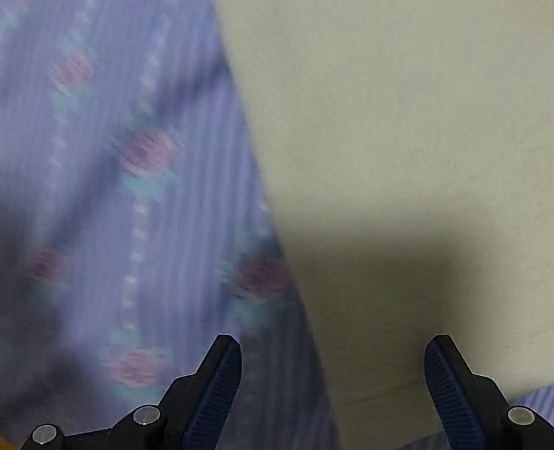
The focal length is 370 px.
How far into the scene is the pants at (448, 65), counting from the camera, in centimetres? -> 10.2 centimetres
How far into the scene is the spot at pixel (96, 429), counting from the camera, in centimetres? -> 13.1 centimetres
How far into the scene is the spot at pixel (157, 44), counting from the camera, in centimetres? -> 11.9 centimetres
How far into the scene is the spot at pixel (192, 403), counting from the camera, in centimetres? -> 8.0 centimetres
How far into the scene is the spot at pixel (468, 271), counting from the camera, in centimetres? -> 10.1 centimetres
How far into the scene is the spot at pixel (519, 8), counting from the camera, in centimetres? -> 9.6 centimetres
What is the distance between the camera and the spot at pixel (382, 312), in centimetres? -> 10.6 centimetres
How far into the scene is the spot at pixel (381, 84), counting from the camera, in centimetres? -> 10.5 centimetres
